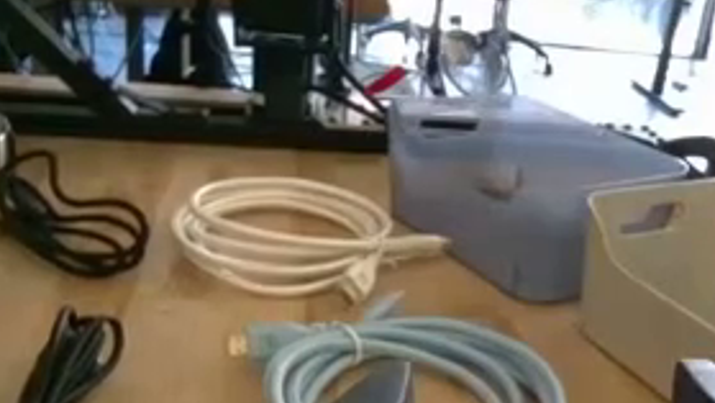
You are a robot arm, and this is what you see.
[request] How far away from the viewer does the surface at <526, 150> sit?
[reply] 64.3 cm.
[request] quick q: the surface at <78, 201> farther from cam than the surface at <411, 358>?
[reply] Yes.
[request] between the surface at <229, 147> and the surface at <290, 352> which is further from camera
[reply] The surface at <229, 147>.
[request] How much more depth does the surface at <8, 155> have than the surface at <47, 383>?
[reply] 27.7 cm.
